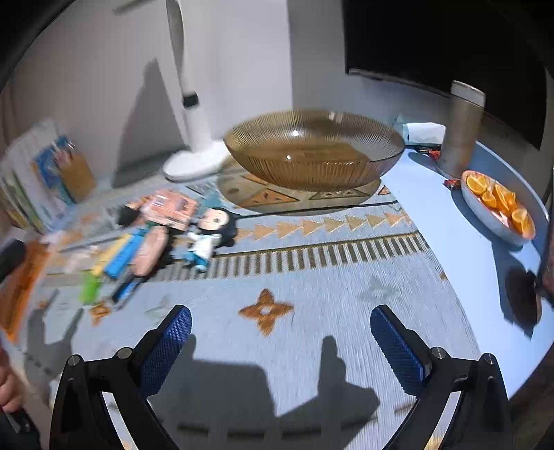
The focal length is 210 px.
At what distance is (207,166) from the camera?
1.241ft

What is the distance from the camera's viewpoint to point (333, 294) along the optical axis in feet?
0.700

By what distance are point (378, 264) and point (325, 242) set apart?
0.232 feet

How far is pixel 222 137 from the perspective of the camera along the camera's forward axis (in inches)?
18.60

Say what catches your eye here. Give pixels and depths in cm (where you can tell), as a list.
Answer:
- doll (208, 235): 25.0 cm
- metal tumbler (461, 128)

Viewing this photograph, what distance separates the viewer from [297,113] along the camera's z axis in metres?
0.395

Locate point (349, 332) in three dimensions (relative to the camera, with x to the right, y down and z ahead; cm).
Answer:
(6.6, 8.3, 18.5)

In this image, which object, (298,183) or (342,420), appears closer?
(342,420)

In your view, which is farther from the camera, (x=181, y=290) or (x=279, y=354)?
(x=181, y=290)

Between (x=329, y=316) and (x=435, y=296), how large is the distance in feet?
0.438

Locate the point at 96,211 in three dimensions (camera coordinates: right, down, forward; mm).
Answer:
(-421, -78, 355)

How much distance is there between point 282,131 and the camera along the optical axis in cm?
41.0

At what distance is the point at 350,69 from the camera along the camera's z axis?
0.288 meters

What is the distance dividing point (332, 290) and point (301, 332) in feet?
0.182

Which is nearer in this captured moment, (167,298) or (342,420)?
(342,420)

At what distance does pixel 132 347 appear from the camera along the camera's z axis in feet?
0.575

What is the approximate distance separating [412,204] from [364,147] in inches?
5.96

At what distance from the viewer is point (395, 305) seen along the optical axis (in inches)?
7.75
